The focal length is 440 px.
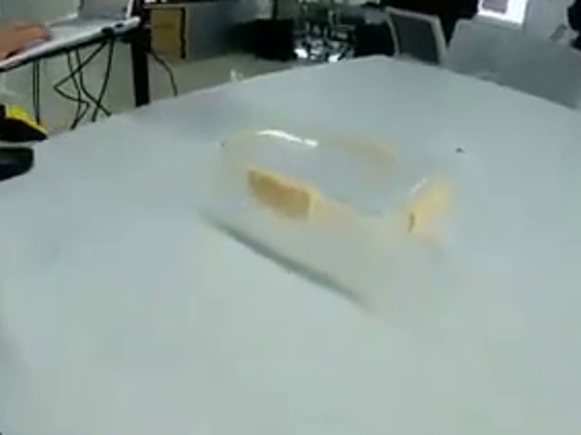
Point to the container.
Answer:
(336, 188)

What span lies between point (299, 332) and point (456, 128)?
1.557ft

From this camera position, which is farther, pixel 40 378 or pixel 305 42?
pixel 305 42

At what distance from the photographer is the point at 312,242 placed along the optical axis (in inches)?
14.25

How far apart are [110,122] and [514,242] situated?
60.0 centimetres

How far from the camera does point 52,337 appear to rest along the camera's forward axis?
26.6 cm

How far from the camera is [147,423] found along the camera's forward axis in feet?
0.700

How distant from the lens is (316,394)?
0.231 m

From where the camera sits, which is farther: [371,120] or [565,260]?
[371,120]

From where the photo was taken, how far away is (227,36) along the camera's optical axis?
4633 mm

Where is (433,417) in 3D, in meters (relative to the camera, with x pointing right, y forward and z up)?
(0.077, 0.213, -0.111)

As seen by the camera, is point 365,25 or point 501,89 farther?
point 365,25

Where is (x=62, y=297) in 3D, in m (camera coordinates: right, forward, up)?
(-0.179, 0.301, -0.059)

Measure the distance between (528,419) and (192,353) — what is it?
207 mm

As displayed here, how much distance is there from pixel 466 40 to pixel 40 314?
137.6 cm

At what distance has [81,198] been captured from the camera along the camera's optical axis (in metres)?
0.433

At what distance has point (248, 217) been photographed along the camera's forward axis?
1.295ft

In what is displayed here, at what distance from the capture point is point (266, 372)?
246mm
